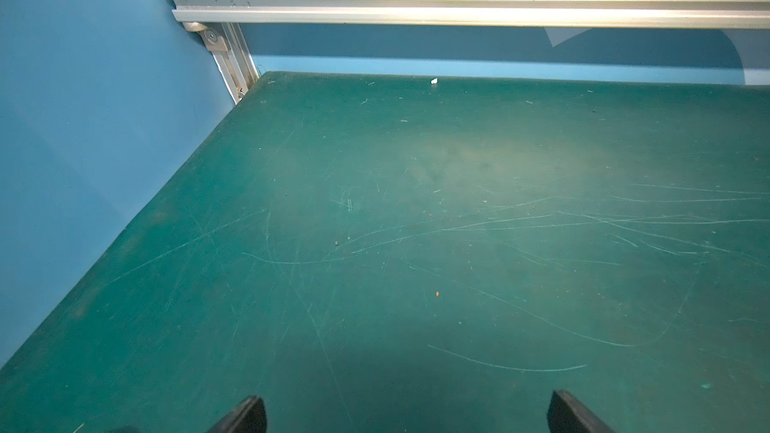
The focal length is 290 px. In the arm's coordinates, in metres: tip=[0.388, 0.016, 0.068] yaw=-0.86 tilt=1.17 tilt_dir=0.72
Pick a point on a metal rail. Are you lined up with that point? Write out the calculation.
Metal rail: pixel (696, 4)
Going straight down, the gripper lands at: (409, 426)
Offset right in the image ≈ 0.265 m
Offset up in the image ≈ 0.296 m
Image right, in the arm's axes = (cos(yaw), sin(yaw)) = (cos(-0.86), sin(-0.86)) = (0.652, -0.758)
Image up, in the arm's axes = (-sin(yaw), cos(yaw)) = (0.758, 0.652)
Move = offset right × image right + offset up × image up = 0.265 × (0.652, -0.758) + 0.296 × (0.758, 0.652) = (0.397, -0.008) m
Goal = tip + move = (0.388, 0.016) + (0.397, -0.008) = (0.785, 0.008) m
Distance to move = √(0.397² + (-0.008)²) = 0.397 m
Lined up (within 0.02 m)? 0.397 ≥ 0.02, so no
